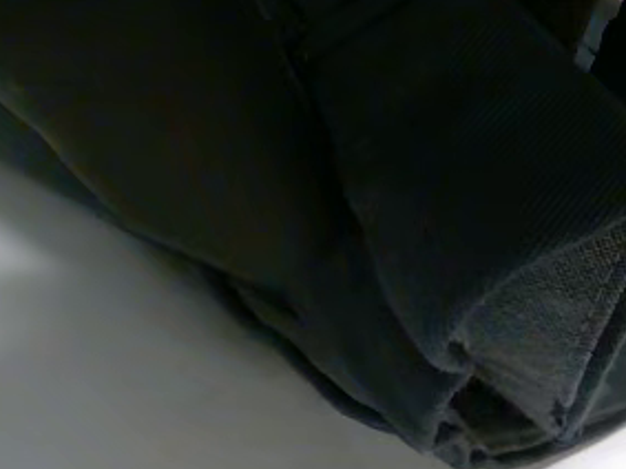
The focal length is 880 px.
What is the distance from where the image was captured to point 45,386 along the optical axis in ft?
0.503

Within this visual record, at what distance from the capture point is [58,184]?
0.599ft

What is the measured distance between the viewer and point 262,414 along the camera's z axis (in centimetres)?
17.1

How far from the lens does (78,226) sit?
0.582 ft

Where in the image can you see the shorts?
(408, 142)
